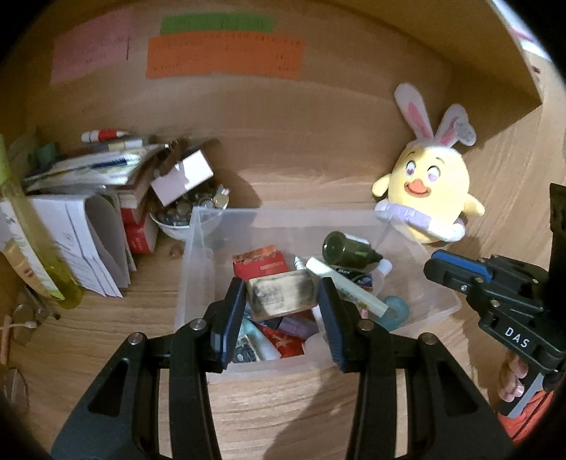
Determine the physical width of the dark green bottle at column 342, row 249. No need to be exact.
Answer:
About 4 centimetres across.
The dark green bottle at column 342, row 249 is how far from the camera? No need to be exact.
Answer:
Roughly 24 centimetres from the viewpoint.
